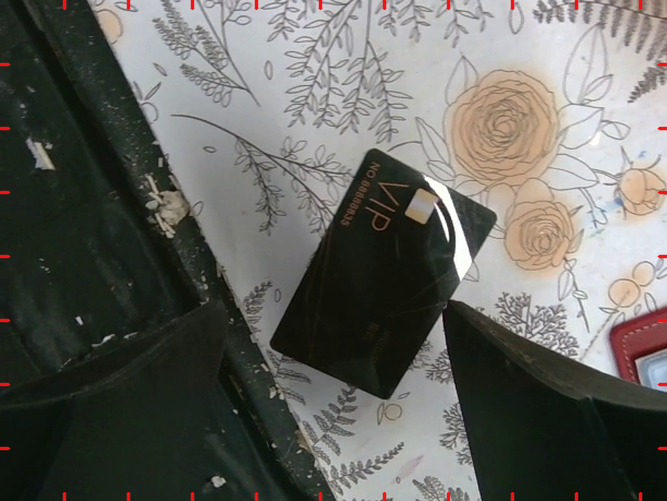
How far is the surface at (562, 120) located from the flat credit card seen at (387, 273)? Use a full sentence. In the real scene, the surface at (562, 120) and the flat credit card seen at (387, 273) are separated by 3.2 inches, point to point.
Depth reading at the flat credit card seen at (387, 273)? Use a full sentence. The flat credit card seen at (387, 273) lies at roughly 6.3 inches from the camera.
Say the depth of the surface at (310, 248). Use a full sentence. Along the camera's viewing axis, the surface at (310, 248) is 6.2 inches out.
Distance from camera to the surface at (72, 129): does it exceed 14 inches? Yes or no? no
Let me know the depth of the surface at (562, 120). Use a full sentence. Relative to the camera, the surface at (562, 120) sits at a depth of 5.9 inches.
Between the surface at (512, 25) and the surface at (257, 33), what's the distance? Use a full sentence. The 3D distance between the surface at (512, 25) and the surface at (257, 33) comes to 3.4 inches.
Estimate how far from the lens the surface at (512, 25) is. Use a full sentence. From the viewpoint of this photo, the surface at (512, 25) is 5.6 inches away.
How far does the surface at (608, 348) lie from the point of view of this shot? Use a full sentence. The camera sees the surface at (608, 348) at a depth of 6.6 inches.
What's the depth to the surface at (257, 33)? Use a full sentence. From the viewpoint of this photo, the surface at (257, 33) is 5.6 inches away.
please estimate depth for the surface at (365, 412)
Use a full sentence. Seen from the camera, the surface at (365, 412) lies at a depth of 6.9 inches.
